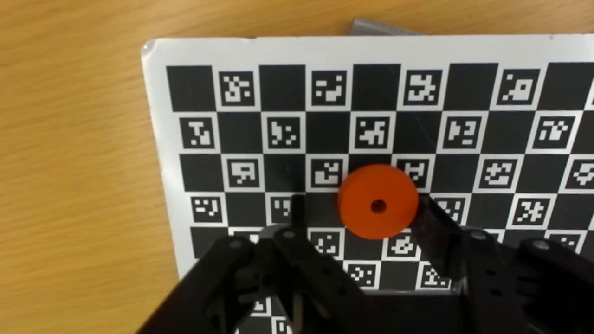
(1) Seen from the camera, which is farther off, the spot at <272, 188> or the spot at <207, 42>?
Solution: spot at <272, 188>
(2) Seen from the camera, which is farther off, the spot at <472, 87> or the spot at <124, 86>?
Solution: spot at <124, 86>
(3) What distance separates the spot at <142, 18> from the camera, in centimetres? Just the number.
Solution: 15.8
